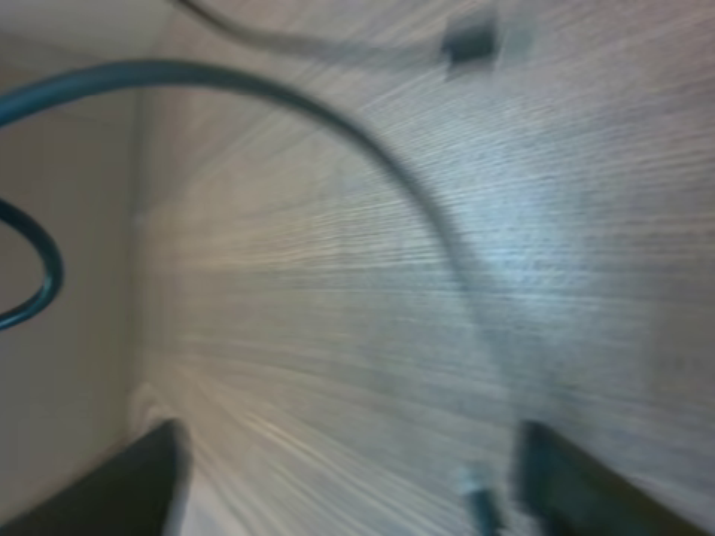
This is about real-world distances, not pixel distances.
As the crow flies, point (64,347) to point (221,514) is 479 mm.
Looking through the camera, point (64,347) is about 804 mm away.
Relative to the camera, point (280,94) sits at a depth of 423 mm.
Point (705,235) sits 164 mm from the camera.
